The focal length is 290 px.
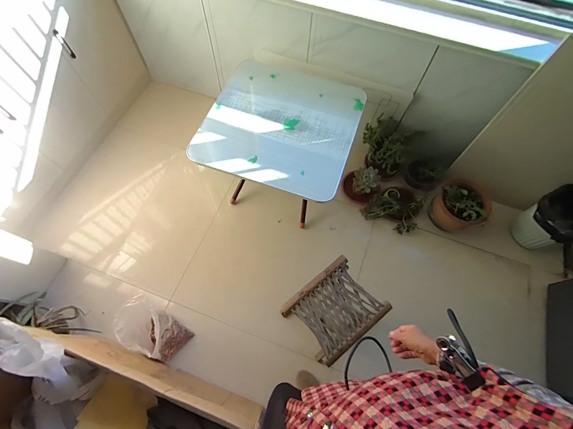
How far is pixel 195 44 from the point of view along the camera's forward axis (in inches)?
64.60

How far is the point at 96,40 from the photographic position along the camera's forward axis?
5.019ft

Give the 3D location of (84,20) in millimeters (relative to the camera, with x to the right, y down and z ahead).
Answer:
(-986, -942, 1424)

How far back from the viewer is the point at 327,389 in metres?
0.519

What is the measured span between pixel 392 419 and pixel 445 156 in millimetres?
1726

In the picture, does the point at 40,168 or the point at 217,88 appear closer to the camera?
the point at 40,168

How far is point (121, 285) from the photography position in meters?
1.699

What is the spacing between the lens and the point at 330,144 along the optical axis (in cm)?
118.4

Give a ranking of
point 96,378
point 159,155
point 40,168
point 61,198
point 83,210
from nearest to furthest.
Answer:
point 96,378 < point 40,168 < point 61,198 < point 83,210 < point 159,155

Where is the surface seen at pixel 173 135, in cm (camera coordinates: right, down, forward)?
(-87.5, -60.7, 222.1)

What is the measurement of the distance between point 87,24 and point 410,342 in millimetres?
1945

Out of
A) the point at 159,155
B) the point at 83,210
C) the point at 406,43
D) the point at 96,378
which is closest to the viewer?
the point at 96,378

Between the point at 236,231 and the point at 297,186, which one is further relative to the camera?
the point at 236,231

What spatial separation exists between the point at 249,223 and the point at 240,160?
0.537 metres

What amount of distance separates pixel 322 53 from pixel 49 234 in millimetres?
1729

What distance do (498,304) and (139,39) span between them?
8.253ft

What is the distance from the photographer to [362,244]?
1.563 meters

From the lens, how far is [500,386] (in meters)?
0.258

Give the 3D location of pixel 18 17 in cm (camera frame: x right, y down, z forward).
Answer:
(-107.8, -79.0, 117.3)

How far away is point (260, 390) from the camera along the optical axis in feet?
4.179

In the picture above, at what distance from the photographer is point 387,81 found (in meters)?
1.397

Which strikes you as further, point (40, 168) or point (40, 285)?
point (40, 168)

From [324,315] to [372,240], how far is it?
660mm
